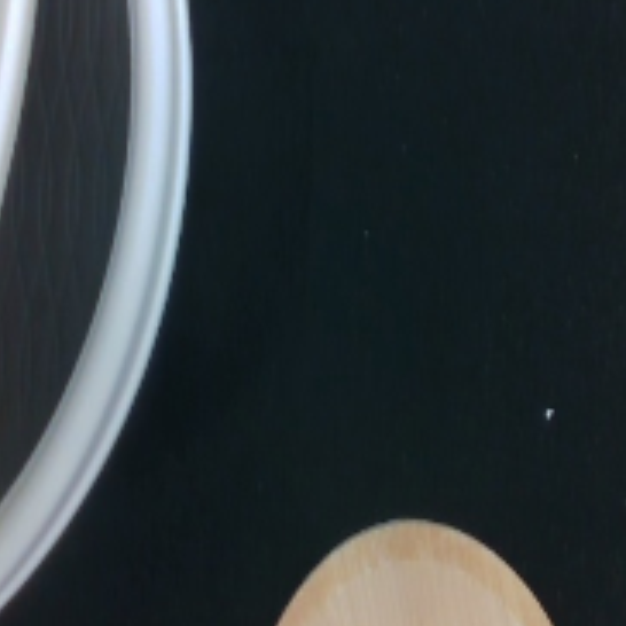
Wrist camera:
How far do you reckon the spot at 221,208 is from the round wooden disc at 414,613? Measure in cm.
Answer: Around 12.6cm.
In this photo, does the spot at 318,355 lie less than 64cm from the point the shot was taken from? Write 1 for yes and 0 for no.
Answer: 1
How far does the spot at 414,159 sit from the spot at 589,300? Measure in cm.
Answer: Around 7.7cm.
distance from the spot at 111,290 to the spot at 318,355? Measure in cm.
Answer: Around 7.9cm.
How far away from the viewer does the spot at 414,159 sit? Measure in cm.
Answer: Around 32.9cm.
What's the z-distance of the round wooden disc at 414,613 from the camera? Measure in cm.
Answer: Around 30.9cm.
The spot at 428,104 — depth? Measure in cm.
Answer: Around 32.9cm.
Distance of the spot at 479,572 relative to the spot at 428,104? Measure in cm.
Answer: Around 12.1cm.
